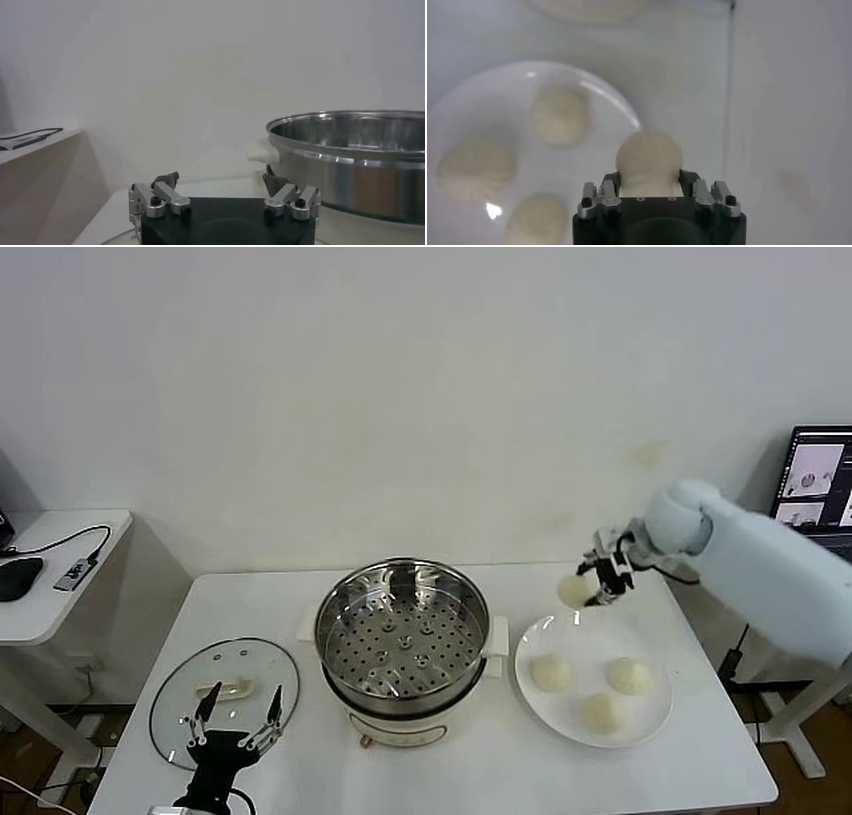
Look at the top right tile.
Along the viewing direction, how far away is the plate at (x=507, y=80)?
roughly 0.297 metres
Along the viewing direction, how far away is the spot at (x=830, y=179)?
roughly 0.293 metres
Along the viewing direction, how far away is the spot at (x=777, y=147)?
roughly 0.363 metres
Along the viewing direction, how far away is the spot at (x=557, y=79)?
roughly 0.327 metres
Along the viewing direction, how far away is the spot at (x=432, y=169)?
roughly 0.271 metres
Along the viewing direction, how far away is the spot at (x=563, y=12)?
roughly 0.350 metres
